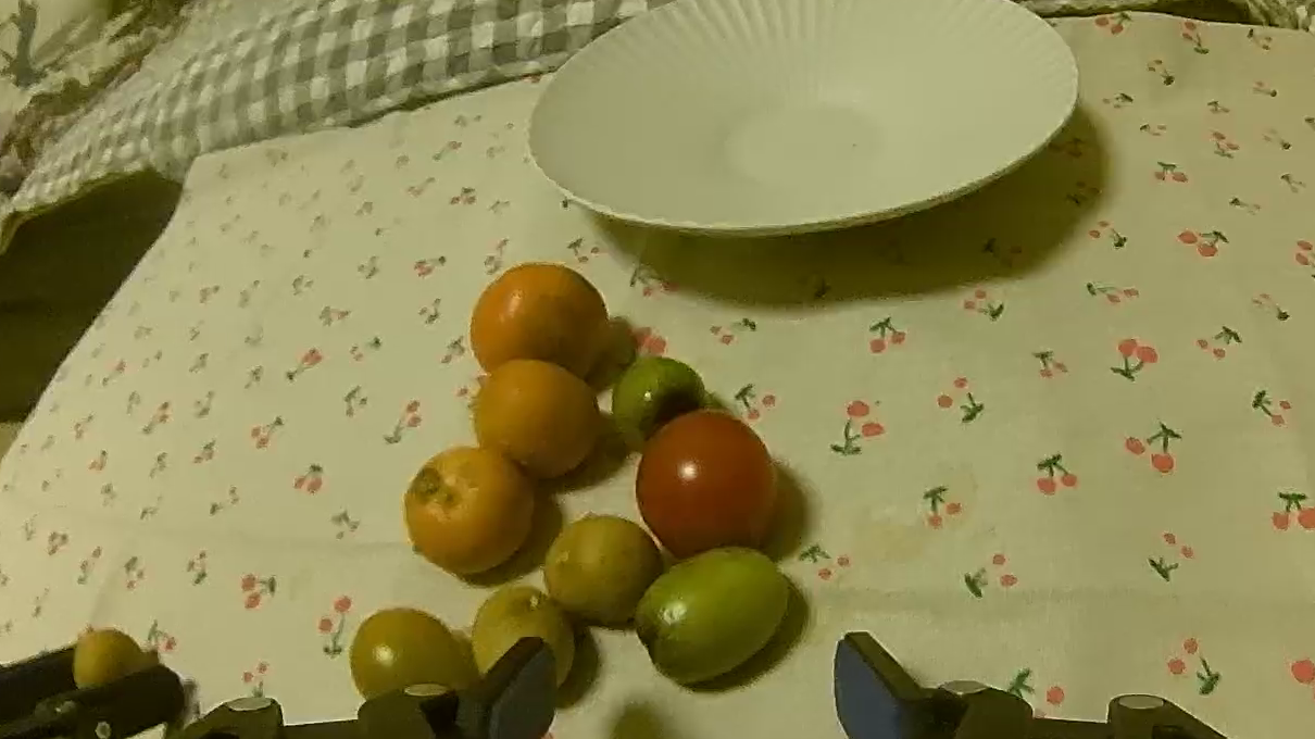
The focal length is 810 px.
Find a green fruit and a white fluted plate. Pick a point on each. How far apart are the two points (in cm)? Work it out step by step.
Green fruit: at (711, 614), depth: about 17.0 cm
White fluted plate: at (969, 32), depth: about 29.2 cm
Offset in the image plane: about 23.8 cm
Depth offset = 29.2 - 17.0 = 12.2 cm
Distance = sqrt(offset in the image plane^2 + depth offset^2) = sqrt(23.8^2 + 12.2^2) = 26.7 cm
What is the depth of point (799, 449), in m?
0.22
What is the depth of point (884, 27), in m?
0.32
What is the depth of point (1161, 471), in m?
0.18
